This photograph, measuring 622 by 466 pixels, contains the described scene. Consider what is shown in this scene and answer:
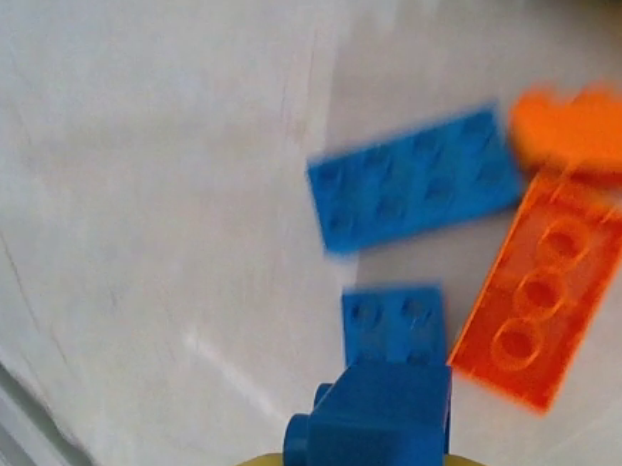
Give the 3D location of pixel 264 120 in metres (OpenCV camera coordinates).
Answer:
(-0.017, -0.043, 0.219)

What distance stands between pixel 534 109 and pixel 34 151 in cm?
20.3

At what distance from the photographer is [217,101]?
22.7cm

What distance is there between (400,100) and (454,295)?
0.073 meters

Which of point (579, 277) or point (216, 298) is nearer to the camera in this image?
point (579, 277)

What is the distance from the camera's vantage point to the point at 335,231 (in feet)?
0.587

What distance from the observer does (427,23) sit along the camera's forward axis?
0.672ft

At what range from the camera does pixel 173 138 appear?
0.755ft

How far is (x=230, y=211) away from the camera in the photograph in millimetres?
217

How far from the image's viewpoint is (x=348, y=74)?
21.1cm

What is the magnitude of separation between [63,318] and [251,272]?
8.4 cm

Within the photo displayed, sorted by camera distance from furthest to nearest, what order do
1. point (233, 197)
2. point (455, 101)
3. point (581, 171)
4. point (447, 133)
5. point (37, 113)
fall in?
point (37, 113) → point (233, 197) → point (455, 101) → point (447, 133) → point (581, 171)

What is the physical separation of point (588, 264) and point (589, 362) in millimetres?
36

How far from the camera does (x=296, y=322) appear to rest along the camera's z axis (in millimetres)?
202

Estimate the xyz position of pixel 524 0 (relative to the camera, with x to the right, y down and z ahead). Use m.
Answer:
(0.074, -0.081, 0.195)

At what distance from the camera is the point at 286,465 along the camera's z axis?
81 mm

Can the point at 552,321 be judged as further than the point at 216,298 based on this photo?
No

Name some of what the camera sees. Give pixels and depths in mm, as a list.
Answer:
- blue lego [374,459]: 71 mm
